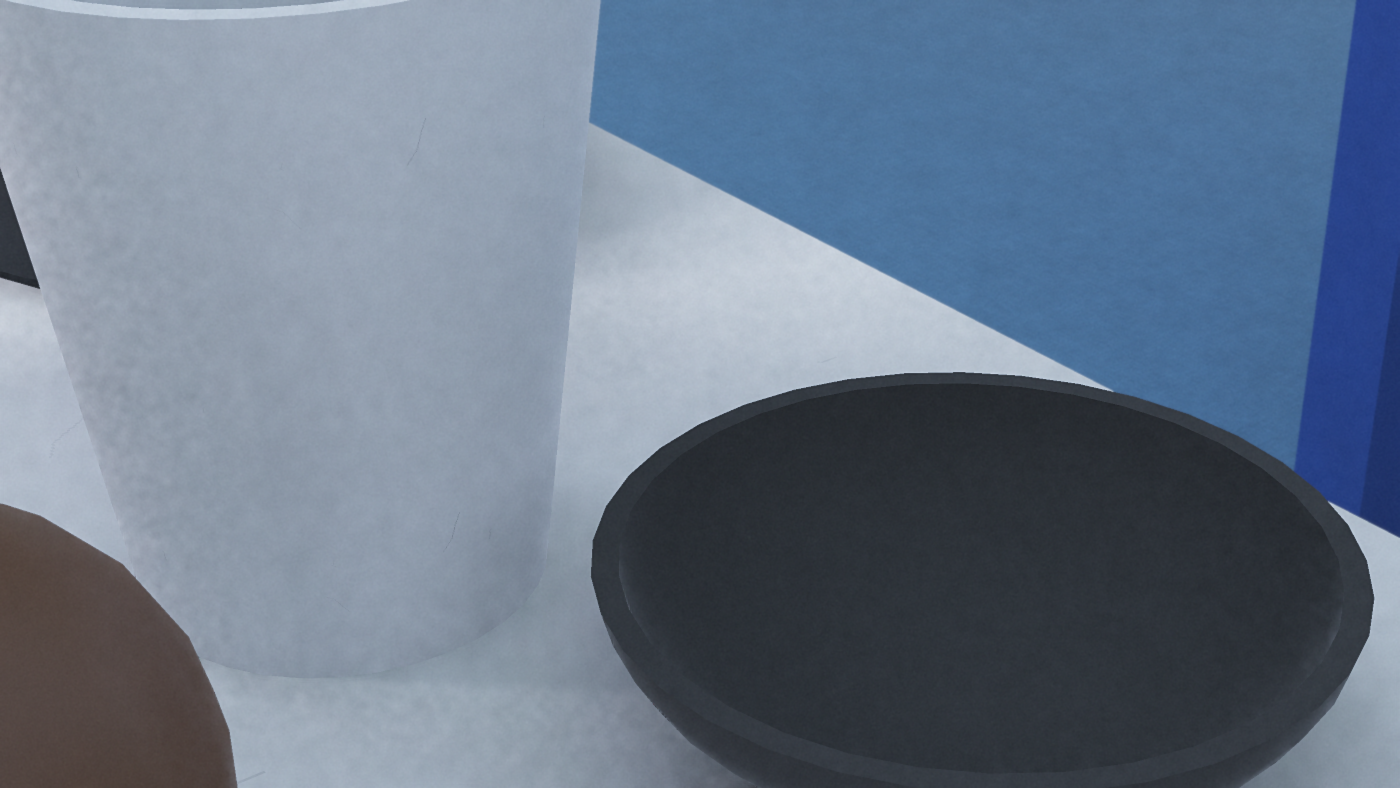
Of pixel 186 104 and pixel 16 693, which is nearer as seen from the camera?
pixel 16 693

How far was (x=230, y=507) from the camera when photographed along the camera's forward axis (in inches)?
9.38

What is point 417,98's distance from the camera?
21.4 cm

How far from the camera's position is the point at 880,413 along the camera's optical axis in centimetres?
27.0

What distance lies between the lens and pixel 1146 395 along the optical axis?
176.7cm

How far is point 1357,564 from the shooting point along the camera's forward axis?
23.2cm

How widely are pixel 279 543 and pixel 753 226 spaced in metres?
0.143

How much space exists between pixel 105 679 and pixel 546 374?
8.6 cm

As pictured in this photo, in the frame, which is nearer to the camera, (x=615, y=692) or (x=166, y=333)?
(x=166, y=333)

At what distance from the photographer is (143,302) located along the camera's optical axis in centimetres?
22.5

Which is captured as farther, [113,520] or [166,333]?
[113,520]

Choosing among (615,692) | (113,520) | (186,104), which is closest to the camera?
(186,104)

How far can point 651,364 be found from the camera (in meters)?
0.321

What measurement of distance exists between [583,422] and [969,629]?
7.5cm

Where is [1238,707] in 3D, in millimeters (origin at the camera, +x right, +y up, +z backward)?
(58, -34, -233)

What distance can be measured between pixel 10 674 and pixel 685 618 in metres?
0.094

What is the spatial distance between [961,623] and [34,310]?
16.5 cm

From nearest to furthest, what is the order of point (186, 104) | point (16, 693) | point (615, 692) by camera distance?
point (16, 693) < point (186, 104) < point (615, 692)

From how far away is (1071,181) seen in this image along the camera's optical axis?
2163 mm

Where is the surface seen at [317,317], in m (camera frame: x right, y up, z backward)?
(-0.039, 0.008, -0.224)

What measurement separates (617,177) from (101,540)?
134mm

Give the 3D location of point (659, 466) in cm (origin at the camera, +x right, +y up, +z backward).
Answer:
(-0.5, -0.8, -25.3)

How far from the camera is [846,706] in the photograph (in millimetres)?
239
